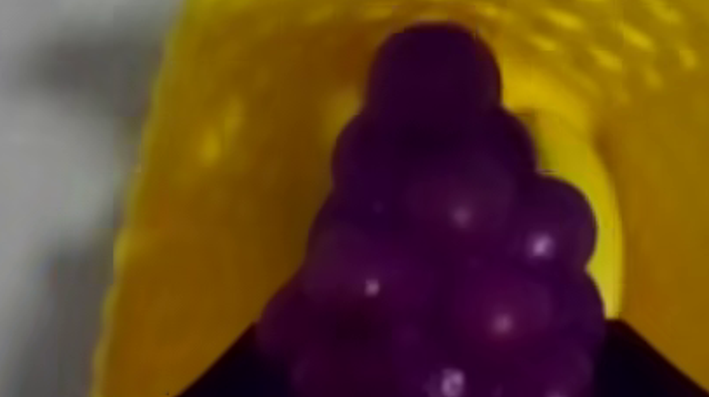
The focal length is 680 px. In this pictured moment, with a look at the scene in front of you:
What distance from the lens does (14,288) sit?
313 mm

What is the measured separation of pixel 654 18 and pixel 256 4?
0.468 feet

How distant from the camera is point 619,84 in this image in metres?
0.254

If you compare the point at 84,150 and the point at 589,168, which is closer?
the point at 589,168

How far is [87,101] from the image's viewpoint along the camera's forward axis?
322 millimetres

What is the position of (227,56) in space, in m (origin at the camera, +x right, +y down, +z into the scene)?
(-0.043, -0.048, 0.222)

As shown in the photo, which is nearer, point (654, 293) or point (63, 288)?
point (654, 293)

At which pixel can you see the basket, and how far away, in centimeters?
(708, 187), 21.4 centimeters

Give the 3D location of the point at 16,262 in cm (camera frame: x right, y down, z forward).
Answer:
(-17.4, 3.4, 31.4)

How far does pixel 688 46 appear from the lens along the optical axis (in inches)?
8.53

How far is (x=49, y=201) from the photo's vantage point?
31.7cm

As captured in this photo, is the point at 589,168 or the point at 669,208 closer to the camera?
the point at 669,208

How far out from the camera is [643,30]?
0.751ft

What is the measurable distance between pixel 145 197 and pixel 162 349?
4.7 centimetres

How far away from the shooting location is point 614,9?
0.230 metres

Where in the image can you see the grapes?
[445, 258]

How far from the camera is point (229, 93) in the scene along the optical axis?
22.9cm

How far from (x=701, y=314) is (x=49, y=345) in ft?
0.956

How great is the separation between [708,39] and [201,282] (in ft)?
0.637
